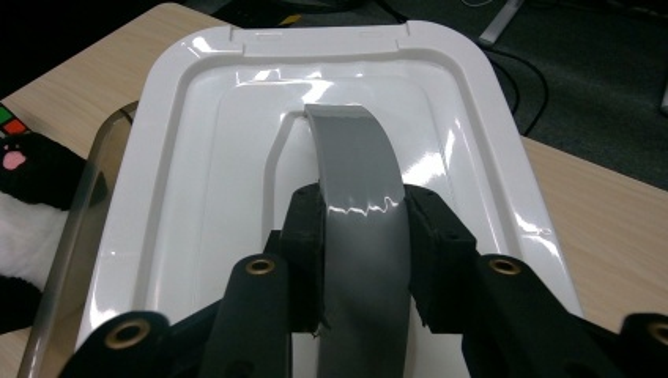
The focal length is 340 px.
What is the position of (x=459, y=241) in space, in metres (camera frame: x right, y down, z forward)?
(0.028, 0.011, 0.076)

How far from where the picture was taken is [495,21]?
63.03 inches

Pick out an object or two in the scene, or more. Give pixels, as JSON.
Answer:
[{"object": "white lid", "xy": [196, 196]}]

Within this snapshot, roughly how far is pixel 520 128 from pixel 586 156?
24.1 cm

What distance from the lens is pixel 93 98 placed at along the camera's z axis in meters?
0.442

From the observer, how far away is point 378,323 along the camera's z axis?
0.089 m

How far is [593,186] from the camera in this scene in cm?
37.7

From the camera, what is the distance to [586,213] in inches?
14.13

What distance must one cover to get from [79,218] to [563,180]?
1.535 feet

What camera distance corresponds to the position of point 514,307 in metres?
0.060

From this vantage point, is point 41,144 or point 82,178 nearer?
point 41,144

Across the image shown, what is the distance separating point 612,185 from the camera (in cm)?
38.0

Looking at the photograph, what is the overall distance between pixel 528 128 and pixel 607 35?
0.826m

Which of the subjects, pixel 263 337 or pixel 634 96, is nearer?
pixel 263 337

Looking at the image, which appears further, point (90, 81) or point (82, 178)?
point (90, 81)

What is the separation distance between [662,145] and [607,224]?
1301mm

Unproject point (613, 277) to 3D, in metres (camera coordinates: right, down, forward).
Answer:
(0.266, 0.083, 0.321)

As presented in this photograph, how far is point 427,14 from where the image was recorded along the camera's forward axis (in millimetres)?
1683
